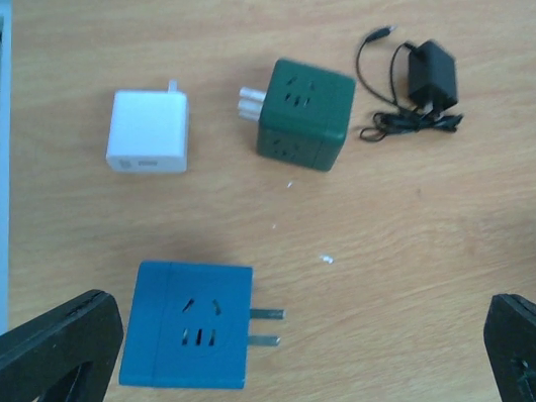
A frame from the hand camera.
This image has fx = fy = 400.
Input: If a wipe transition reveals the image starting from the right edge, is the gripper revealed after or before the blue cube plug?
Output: Before.
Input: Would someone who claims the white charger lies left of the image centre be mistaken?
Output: No.
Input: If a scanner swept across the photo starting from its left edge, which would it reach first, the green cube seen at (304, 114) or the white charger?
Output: The white charger.
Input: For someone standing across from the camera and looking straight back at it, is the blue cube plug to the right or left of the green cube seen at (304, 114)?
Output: Right.
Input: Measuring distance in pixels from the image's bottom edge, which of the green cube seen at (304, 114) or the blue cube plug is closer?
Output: The blue cube plug.
